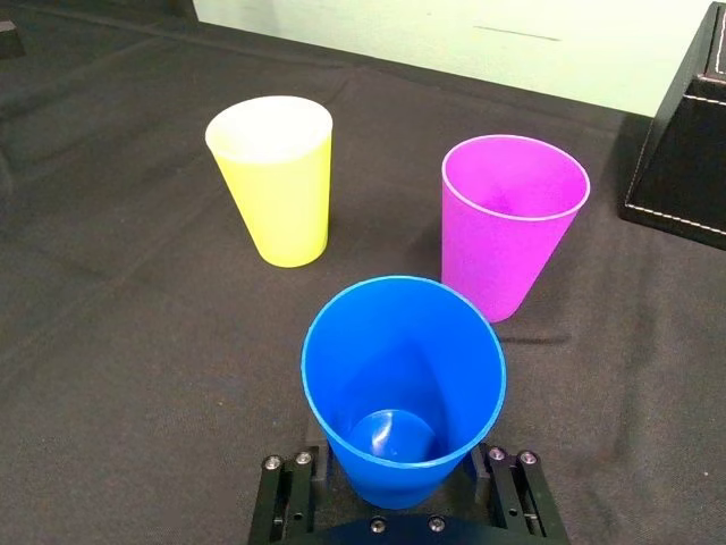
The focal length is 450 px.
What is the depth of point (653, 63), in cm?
56.6
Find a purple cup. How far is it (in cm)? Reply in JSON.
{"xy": [513, 221], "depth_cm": 17.6}
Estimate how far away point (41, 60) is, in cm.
48.4
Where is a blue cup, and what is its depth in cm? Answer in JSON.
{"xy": [403, 386], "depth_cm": 18.4}
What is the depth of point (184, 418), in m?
0.210
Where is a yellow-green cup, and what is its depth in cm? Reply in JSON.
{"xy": [276, 177], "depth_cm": 21.2}
